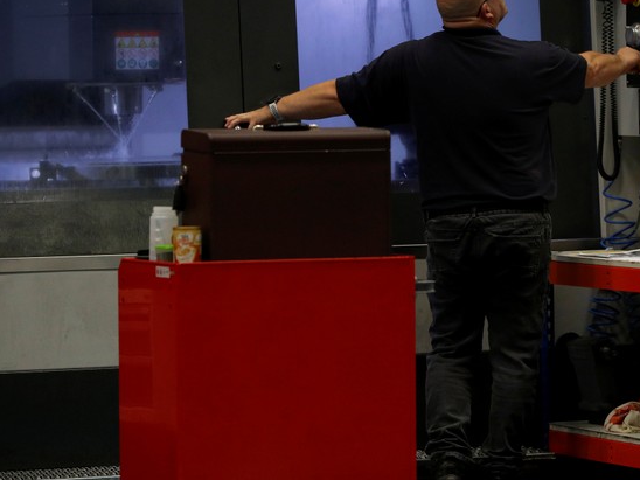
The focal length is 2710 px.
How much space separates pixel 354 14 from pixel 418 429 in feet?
5.07

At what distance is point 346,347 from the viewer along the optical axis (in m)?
6.32

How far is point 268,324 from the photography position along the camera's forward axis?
6241mm

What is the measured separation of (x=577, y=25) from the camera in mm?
10266

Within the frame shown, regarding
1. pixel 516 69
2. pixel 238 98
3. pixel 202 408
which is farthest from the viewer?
pixel 238 98

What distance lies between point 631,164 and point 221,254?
13.3ft

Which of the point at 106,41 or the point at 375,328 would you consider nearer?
the point at 375,328

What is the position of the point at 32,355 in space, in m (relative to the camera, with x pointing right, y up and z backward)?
(-1.00, -0.40, -9.45)

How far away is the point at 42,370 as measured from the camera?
9465 millimetres

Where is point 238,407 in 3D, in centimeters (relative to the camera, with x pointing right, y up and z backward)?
(-19, -38, -621)

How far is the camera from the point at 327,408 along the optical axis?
6.31 metres

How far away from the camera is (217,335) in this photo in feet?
20.3

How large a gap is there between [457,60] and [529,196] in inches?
18.8

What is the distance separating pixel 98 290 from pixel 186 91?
805 mm

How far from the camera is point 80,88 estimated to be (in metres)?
9.70

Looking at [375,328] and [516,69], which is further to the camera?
[516,69]

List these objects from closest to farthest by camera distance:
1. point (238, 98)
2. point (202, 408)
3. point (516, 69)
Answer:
1. point (202, 408)
2. point (516, 69)
3. point (238, 98)

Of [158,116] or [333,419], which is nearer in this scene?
[333,419]

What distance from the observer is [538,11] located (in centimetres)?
1023

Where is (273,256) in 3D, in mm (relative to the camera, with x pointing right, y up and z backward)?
(-108, -38, -6376)

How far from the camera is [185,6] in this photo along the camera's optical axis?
32.1 feet

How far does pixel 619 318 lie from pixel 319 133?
12.4 ft

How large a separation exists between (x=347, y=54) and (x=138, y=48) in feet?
2.65
